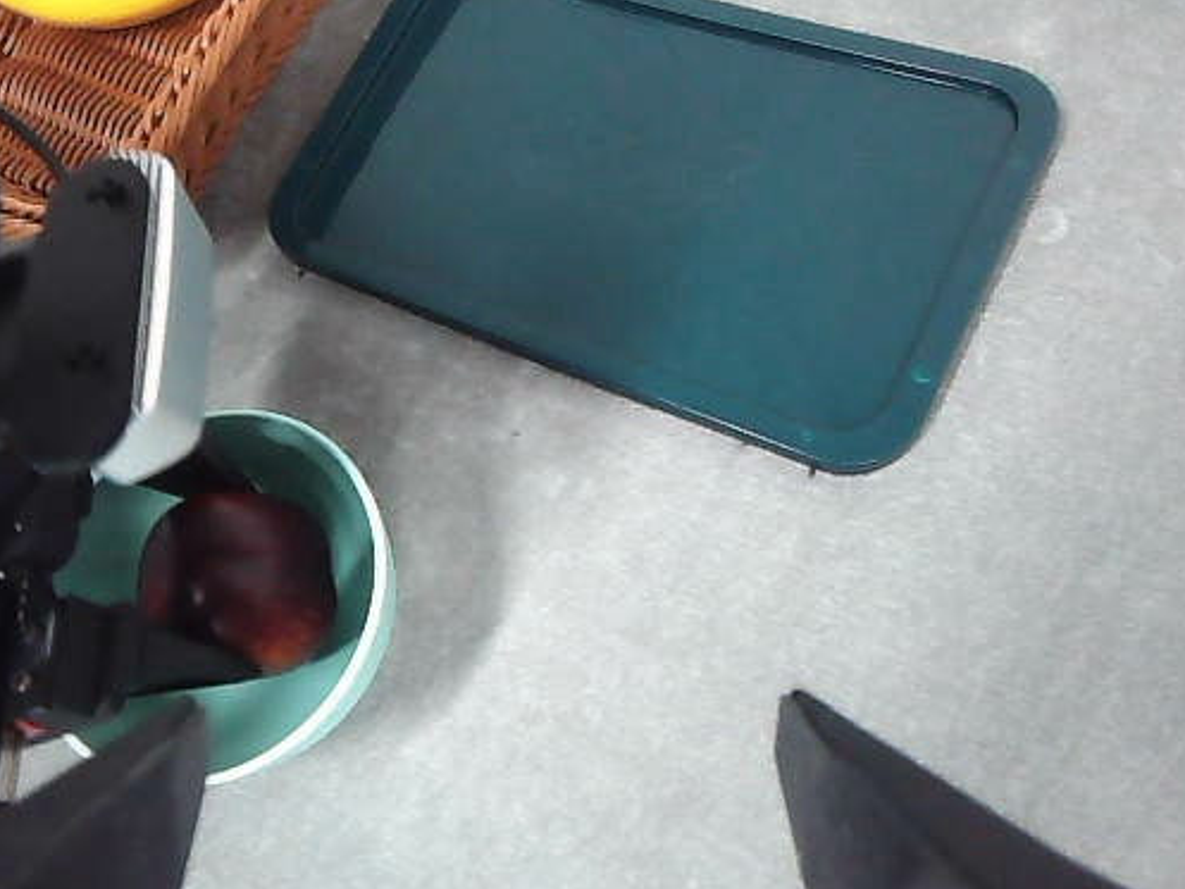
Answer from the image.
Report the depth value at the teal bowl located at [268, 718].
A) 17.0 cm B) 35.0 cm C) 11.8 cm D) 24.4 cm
B
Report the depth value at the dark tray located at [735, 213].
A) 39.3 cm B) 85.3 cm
A
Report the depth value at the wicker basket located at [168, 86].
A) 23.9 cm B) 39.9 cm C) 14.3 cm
B
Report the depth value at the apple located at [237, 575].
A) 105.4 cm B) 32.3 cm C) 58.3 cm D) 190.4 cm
B
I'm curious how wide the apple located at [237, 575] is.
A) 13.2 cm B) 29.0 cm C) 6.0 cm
C
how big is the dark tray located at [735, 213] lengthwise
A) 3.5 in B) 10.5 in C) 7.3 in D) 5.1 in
B
